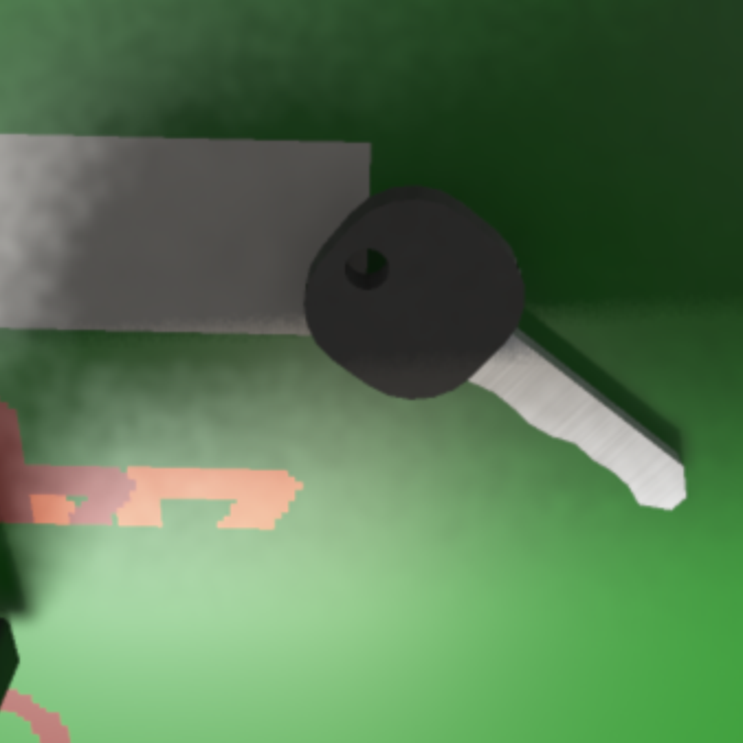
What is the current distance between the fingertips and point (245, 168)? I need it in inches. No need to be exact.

The Euclidean distance from the gripper fingertips to point (245, 168) is 2in.

